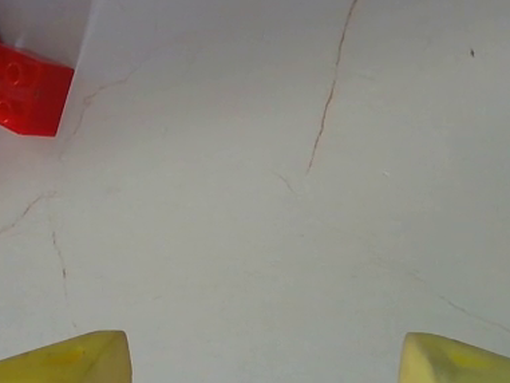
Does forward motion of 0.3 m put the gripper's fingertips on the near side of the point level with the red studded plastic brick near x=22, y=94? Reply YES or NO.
NO
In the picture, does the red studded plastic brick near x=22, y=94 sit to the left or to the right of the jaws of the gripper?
left
